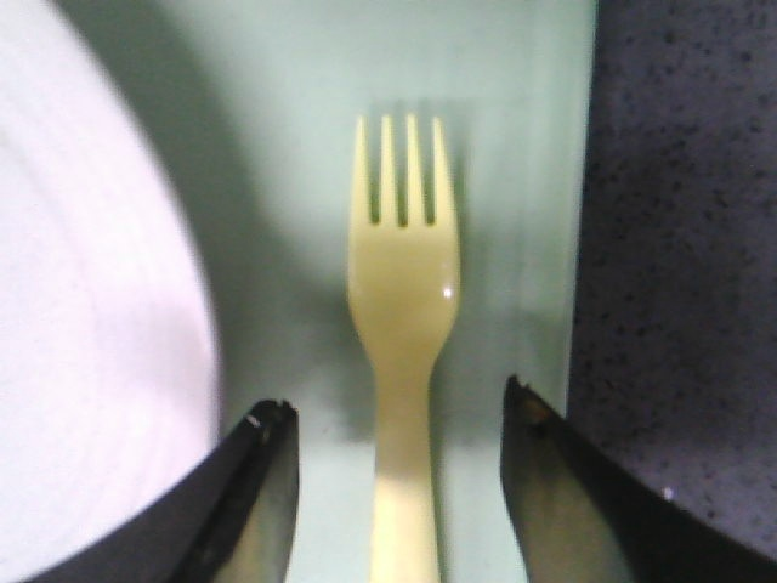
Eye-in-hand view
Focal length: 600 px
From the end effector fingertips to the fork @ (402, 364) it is 2.6 cm.
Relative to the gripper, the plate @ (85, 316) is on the left.
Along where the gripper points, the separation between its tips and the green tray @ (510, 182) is 3.4 cm.
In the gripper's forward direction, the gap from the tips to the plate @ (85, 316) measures 3.5 cm.
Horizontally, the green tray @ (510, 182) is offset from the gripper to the right.
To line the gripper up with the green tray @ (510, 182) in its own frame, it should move 2.5 cm to the right and 4.4 cm up.
